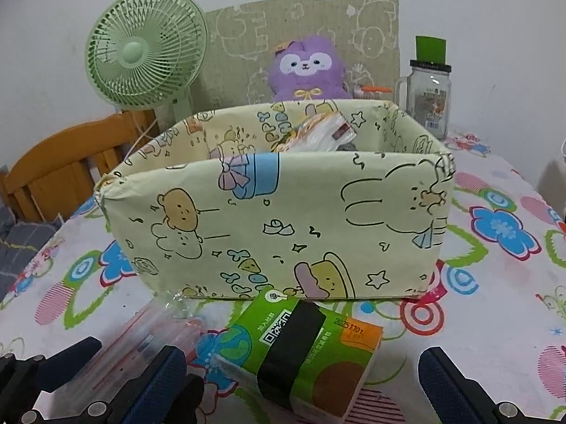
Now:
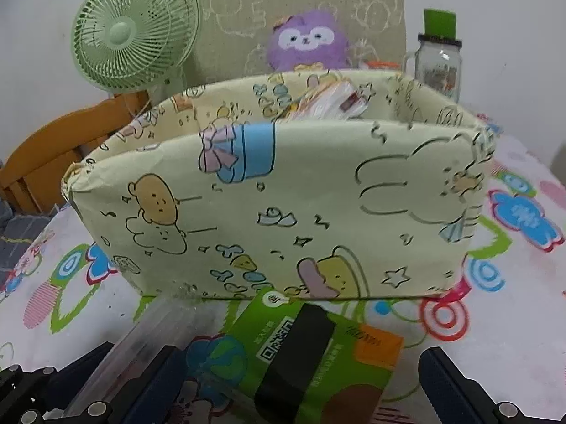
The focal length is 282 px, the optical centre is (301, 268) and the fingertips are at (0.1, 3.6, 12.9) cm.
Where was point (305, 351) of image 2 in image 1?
[300, 336]
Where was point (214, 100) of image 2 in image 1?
[222, 124]
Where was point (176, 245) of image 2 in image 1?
[193, 250]
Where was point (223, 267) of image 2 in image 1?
[232, 270]
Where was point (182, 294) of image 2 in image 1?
[193, 295]
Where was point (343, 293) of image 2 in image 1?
[333, 294]
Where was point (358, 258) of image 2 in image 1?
[344, 263]
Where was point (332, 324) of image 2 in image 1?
[323, 316]
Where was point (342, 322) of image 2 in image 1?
[331, 314]
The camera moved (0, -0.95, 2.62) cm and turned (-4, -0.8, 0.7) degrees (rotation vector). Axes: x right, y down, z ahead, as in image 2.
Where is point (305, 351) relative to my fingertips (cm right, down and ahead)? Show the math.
Same point in image 1: (300, 336)
Lens distortion: small
Without the rotation = (300, 336) rotated by (4, 0.8, -0.7) degrees = (305, 315)
Parallax in y = 315 - 351 = -36 px
Pixels from centre = 315 - 268 = 47 px
Depth = (focal length × move down - pixels from centre × move ahead) / parallax = (282 × (-0.95) - 47 × 2.62) / (-36) = (-267.9 - 123.14) / (-36) = -391.04 / (-36) = 10.9 cm
Right of the camera = (x - centre x) × depth / focal length = (305 - 301) × 10.9 / 282 = 0.2 cm
Down from the camera = (y - centre y) × depth / focal length = (351 - 268) × 10.9 / 282 = 3.2 cm
From the fingertips = (right, down, depth) - fingertips = (0.2, 3.2, 10.9) - (0.1, 3.6, 12.9) = (0.1, -0.4, -2.0) cm
Is that point where the fingertips would close? yes
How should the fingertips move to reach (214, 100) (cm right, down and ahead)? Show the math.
Same point in image 1: (222, 124)
Lens distortion: too large to triangulate
Estimated depth ≈ 19.9 cm
Right of the camera ≈ -7.4 cm
Down from the camera ≈ -14.2 cm
From the fingertips = (right, down, depth) - fingertips = (-7.4, -14.2, 19.9) - (0.1, 3.6, 12.9) = (-7.5, -17.8, 7.0) cm
Is that point where the fingertips would close? no
